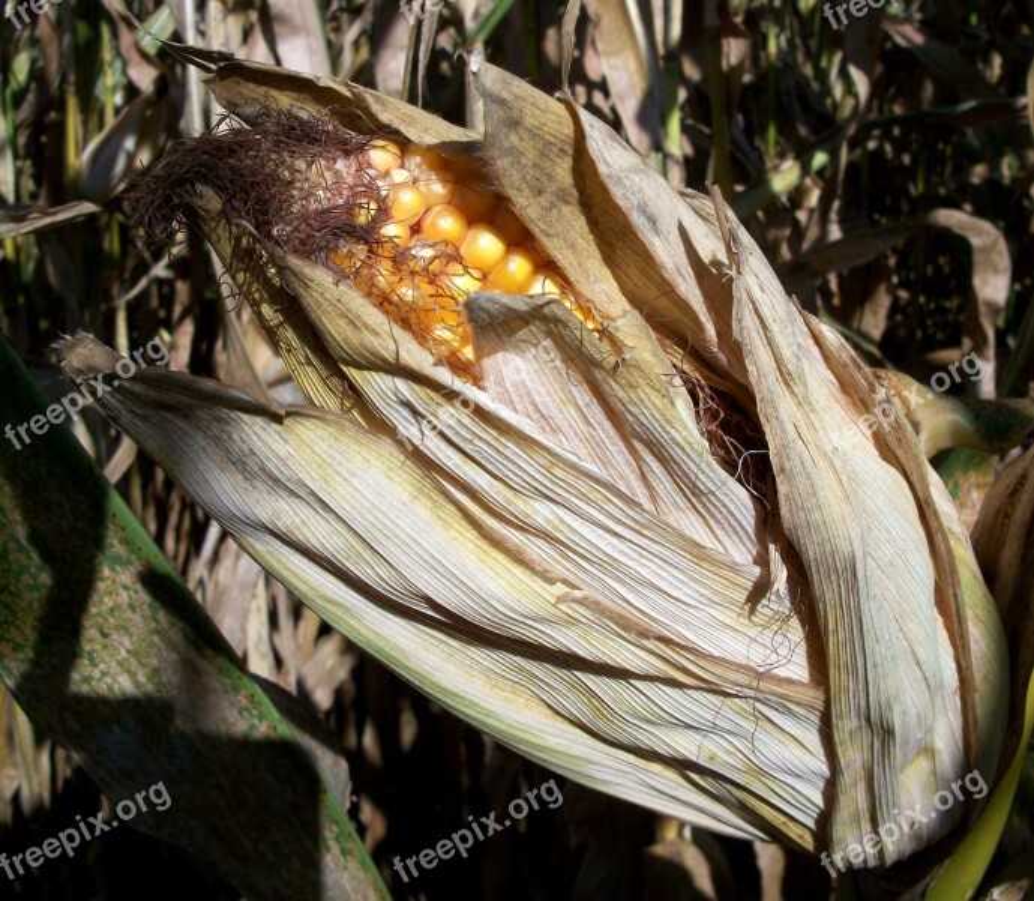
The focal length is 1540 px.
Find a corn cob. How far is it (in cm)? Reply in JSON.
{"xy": [441, 247], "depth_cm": 34.6}
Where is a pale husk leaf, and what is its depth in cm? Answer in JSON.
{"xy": [476, 607], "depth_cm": 35.0}
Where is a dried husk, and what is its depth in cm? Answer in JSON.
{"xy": [605, 499], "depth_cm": 34.1}
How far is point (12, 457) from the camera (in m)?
0.375
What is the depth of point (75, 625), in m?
0.387
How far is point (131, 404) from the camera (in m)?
0.346
